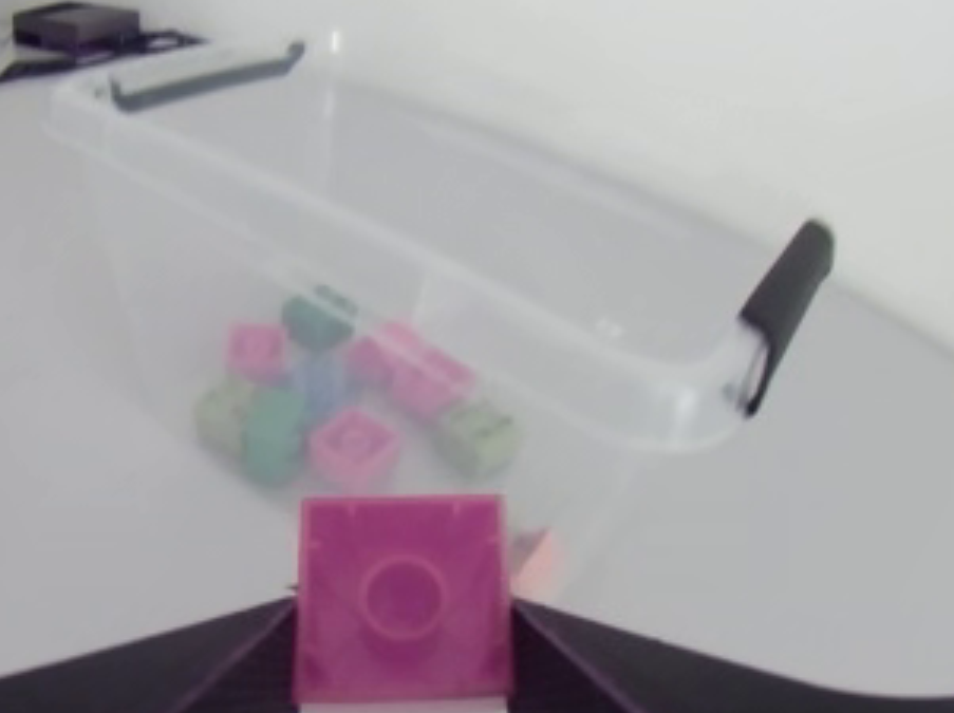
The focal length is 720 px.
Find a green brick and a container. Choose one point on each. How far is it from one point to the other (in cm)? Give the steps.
Green brick: pixel (477, 432), depth ~ 20.3 cm
Container: pixel (432, 315), depth ~ 17.0 cm
Difference in the image plane ~ 3.1 cm
Depth difference = 20.3 - 17.0 = 3.3 cm
Total distance = sqrt(difference in the image plane**2 + depth difference**2) = sqrt(3.1**2 + 3.3**2) = 4.5 cm
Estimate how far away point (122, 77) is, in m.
0.275
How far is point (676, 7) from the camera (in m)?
0.568
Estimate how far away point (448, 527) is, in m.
0.107
